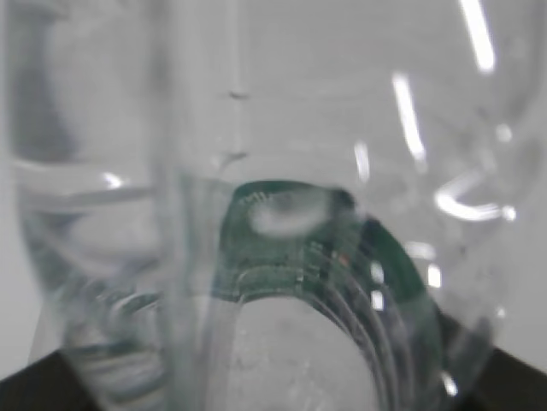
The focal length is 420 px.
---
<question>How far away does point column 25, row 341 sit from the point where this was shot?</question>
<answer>34.9 centimeters.</answer>
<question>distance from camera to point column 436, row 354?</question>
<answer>7.7 centimeters.</answer>
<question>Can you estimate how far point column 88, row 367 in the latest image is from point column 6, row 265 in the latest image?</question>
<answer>30.4 centimeters.</answer>
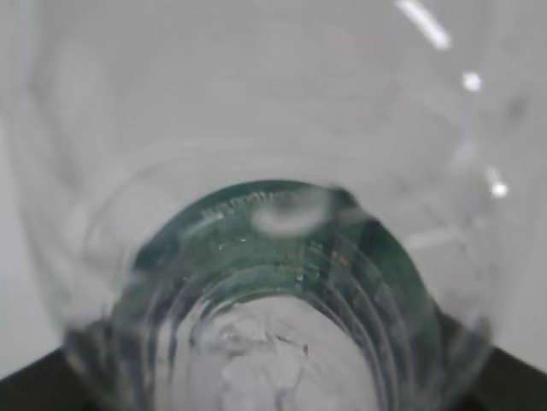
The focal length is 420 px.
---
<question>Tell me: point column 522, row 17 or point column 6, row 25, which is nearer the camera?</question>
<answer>Point column 6, row 25.</answer>
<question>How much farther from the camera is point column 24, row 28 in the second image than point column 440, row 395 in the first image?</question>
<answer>23.9 centimeters.</answer>
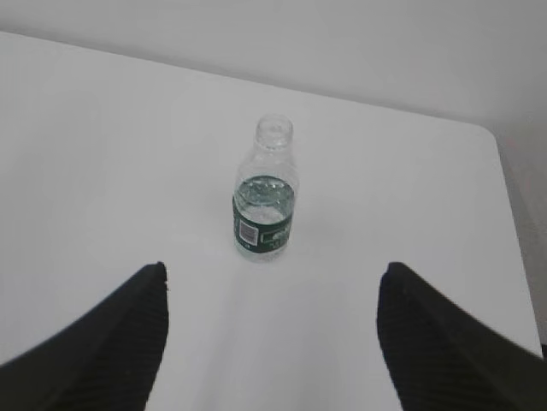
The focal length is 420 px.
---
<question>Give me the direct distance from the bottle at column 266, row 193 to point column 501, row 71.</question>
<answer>41.6 centimeters.</answer>
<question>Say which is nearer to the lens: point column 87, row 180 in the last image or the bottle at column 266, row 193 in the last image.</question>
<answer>The bottle at column 266, row 193 in the last image.</answer>
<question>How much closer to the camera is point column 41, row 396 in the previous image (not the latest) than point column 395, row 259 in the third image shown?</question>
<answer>40.8 centimeters.</answer>
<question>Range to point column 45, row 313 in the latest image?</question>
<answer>39.3 centimeters.</answer>
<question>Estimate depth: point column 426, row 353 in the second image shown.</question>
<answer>8.3 centimeters.</answer>
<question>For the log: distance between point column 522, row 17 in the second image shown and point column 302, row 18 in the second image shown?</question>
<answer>18.9 centimeters.</answer>
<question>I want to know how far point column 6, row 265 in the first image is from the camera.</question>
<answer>32.0 centimeters.</answer>
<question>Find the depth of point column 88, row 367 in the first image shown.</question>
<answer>7.2 centimeters.</answer>
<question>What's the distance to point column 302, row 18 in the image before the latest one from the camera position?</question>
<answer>34.1 centimeters.</answer>
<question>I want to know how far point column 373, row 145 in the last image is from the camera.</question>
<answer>59.1 centimeters.</answer>
